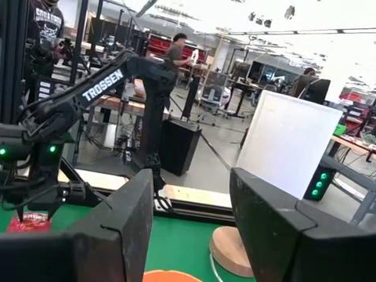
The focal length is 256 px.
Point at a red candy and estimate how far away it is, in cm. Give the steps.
Location: (33, 223)
Opposite edges: (10, 222), (51, 221)
Span in pixels = √((51 − 10)² + (222 − 221)²) = 41 px
Physical span ≈ 8.5 cm
Distance = focal length × physical span / span in pixels = 256 × 8.5 / 41 = 53.1 cm
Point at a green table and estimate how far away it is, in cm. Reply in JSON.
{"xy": [185, 247], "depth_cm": 63.0}
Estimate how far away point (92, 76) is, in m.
0.520
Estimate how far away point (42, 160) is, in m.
0.488
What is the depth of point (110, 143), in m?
2.726
